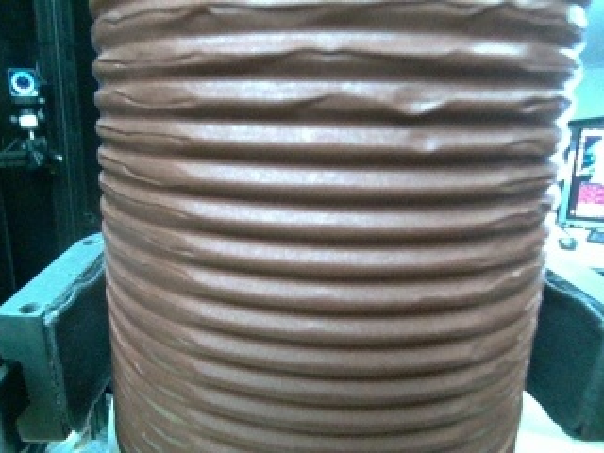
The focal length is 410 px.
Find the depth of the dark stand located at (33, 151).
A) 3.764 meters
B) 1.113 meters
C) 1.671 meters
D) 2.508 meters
B) 1.113 meters
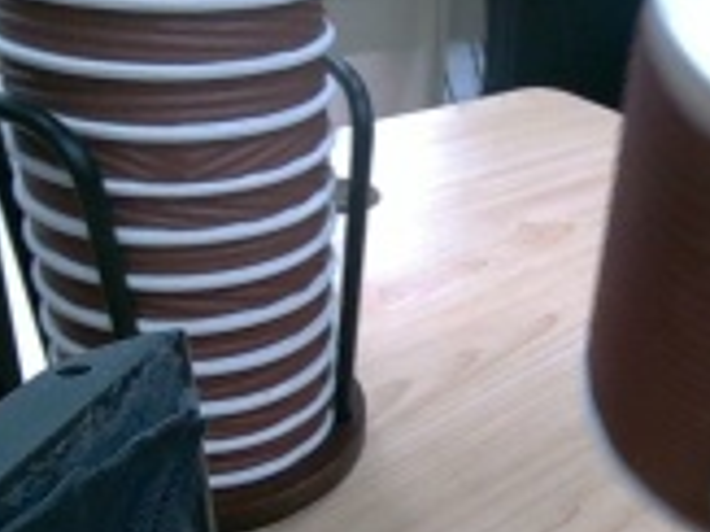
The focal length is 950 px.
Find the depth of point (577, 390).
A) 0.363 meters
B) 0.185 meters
A) 0.363 meters
